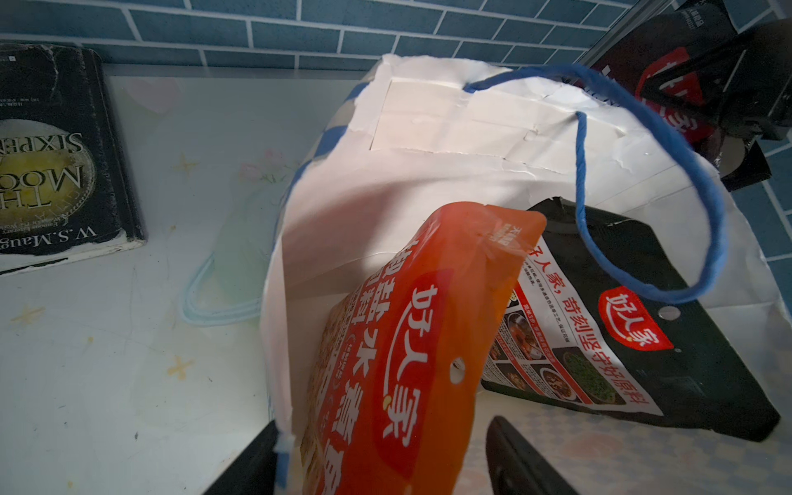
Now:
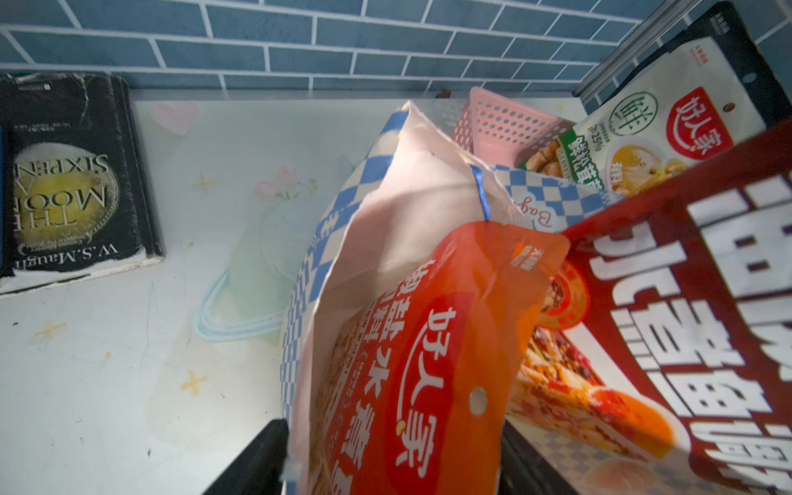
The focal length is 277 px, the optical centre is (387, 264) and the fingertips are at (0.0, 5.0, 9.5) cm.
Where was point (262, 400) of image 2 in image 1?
[250, 383]
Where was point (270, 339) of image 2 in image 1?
[257, 323]
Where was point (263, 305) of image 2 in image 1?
[249, 290]
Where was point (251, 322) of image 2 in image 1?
[238, 307]
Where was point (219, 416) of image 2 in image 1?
[206, 399]
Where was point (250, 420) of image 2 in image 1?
[238, 403]
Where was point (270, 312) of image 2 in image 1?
[257, 297]
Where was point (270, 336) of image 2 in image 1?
[257, 320]
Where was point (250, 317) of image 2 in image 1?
[236, 301]
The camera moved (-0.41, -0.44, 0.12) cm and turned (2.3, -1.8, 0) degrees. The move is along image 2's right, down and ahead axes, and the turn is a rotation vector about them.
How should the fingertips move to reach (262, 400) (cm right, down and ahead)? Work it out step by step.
In image 1: (250, 383)
Lens distortion: small
With the camera's turn undone = (250, 383) rotated by (-2.3, 1.8, 0) degrees = (258, 394)
Shift in y = 394 - 400 = -6 px, too small to triangulate
Estimated depth ≈ 29.6 cm
Right of the camera ≈ -13.3 cm
Down from the camera ≈ 13.5 cm
From the fingertips = (right, down, depth) - fingertips = (-13.3, 13.5, 29.6) - (0.0, 5.0, 9.5) = (-13.3, 8.5, 20.1) cm
Between the fingers? no
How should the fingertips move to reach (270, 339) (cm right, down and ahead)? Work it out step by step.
In image 1: (257, 323)
Lens distortion: small
With the camera's turn undone = (257, 323) rotated by (-2.3, 1.8, 0) degrees = (266, 334)
Shift in y = 334 - 339 = -5 px, too small to triangulate
Estimated depth ≈ 31.4 cm
Right of the camera ≈ -13.2 cm
Down from the camera ≈ 7.9 cm
From the fingertips = (right, down, depth) - fingertips = (-13.2, 7.9, 31.4) - (0.0, 5.0, 9.5) = (-13.2, 2.9, 21.9) cm
Between the fingers? no
